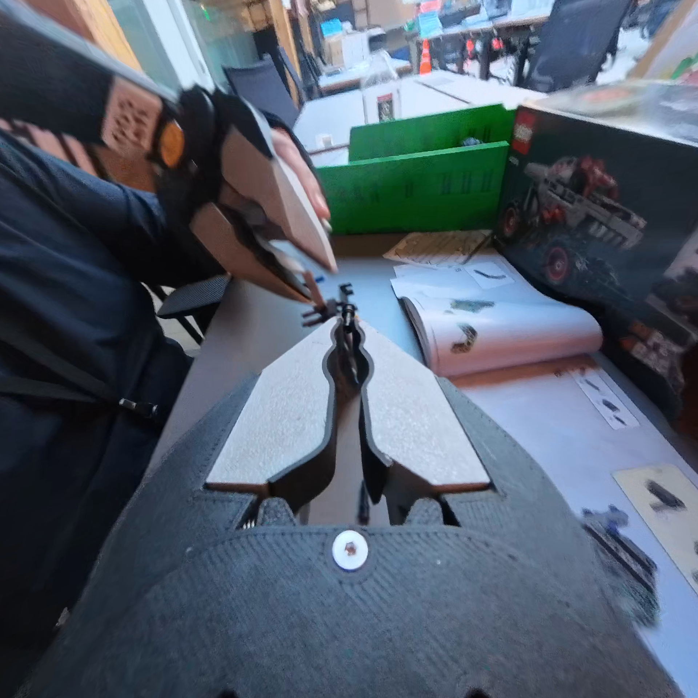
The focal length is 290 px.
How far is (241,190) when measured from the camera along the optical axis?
16.3 cm

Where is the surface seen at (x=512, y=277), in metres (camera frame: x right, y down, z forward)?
(0.175, -0.077, 0.314)

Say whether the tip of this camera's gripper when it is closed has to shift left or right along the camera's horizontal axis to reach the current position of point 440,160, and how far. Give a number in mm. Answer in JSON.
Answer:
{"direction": "right", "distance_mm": 107}

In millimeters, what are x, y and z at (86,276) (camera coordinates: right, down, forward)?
(-278, -77, 310)

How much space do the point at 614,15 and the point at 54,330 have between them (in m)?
1.81

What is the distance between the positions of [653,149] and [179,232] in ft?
0.95

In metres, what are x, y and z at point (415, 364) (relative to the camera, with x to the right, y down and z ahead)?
(0.023, 0.005, 0.102)

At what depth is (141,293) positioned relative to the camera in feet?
1.26

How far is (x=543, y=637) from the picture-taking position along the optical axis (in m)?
0.04

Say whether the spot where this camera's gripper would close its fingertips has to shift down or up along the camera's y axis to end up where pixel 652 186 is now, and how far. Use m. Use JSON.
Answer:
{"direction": "up", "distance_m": 0.081}

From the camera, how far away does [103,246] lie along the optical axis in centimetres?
35.1

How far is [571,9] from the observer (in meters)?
1.19

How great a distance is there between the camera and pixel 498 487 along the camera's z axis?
0.06m

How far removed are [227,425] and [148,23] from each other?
5160mm

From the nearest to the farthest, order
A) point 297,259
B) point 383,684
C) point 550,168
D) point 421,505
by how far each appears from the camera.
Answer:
point 383,684
point 421,505
point 550,168
point 297,259

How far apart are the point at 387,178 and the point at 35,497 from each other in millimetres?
478

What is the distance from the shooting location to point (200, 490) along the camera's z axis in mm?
63

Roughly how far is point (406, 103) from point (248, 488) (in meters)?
1.45

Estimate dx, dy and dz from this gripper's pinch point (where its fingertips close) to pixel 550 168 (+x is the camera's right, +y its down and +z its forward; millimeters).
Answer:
(169, -137, 93)

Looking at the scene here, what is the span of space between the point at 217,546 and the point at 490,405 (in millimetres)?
215

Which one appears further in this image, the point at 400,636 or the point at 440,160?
the point at 440,160

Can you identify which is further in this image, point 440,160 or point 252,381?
point 440,160

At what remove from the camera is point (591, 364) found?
228 millimetres

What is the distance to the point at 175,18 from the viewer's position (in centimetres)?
365.7

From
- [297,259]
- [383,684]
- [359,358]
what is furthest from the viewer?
[297,259]

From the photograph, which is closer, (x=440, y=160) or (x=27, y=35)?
(x=27, y=35)

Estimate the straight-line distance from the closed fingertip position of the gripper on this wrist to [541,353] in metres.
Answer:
0.17
